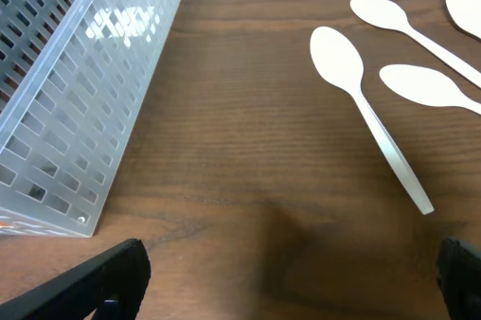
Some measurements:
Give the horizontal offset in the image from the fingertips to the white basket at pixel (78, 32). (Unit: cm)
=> Left by 12.2 cm.
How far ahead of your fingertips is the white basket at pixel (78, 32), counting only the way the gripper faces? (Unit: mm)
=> Approximately 116 mm.
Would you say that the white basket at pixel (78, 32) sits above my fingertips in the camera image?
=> Yes.
